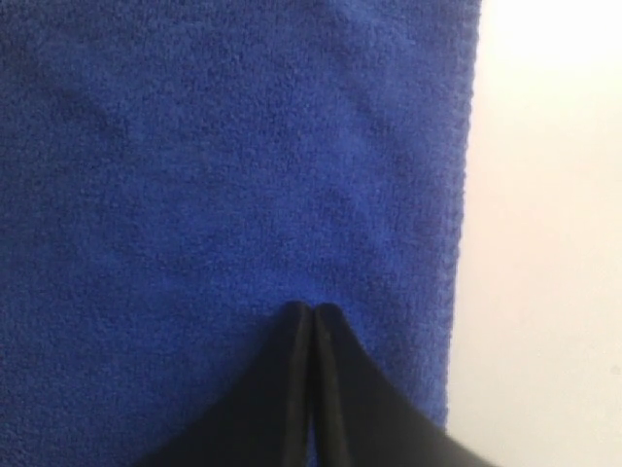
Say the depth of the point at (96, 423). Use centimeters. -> 11.3 cm, roughly.
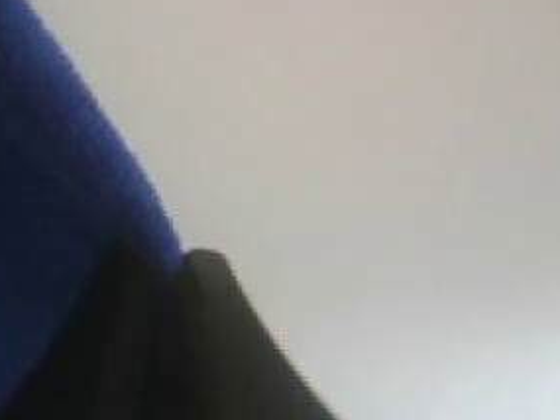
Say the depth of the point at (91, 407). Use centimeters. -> 8.2 cm, roughly.
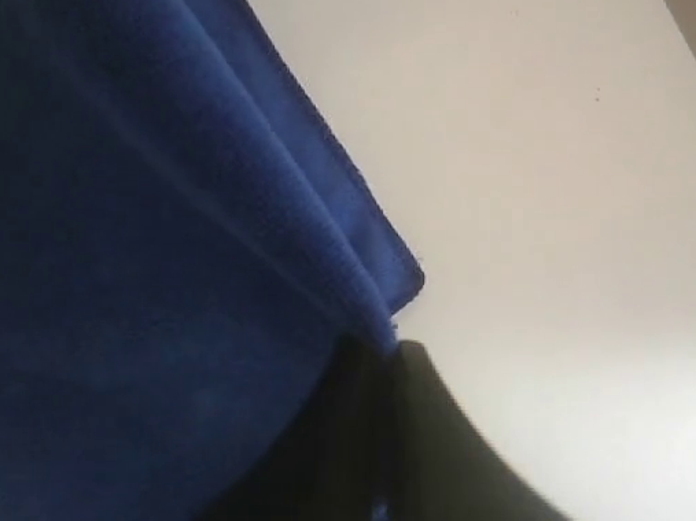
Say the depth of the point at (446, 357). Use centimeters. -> 27.9 cm, roughly.
